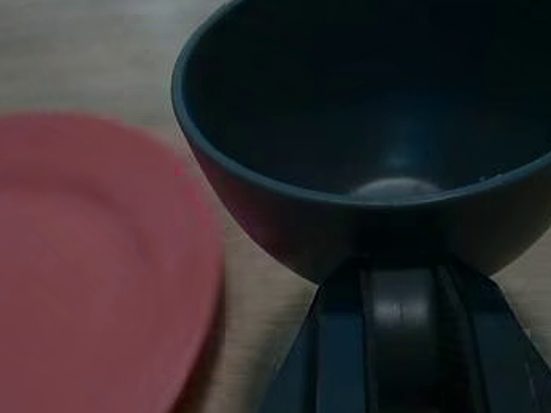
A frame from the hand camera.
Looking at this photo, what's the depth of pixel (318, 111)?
I'd estimate 16.4 cm.
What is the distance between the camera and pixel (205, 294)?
Estimated at 20.5 cm.
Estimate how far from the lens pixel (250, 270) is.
Looks like 22.6 cm.
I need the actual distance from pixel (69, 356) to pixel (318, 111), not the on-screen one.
Roughly 11.5 cm in a straight line.
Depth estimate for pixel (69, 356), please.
The camera is 21.4 cm from pixel (69, 356).
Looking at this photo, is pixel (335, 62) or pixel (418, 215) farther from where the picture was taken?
Pixel (335, 62) is further.
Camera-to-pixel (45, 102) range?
Depth: 34.1 cm.
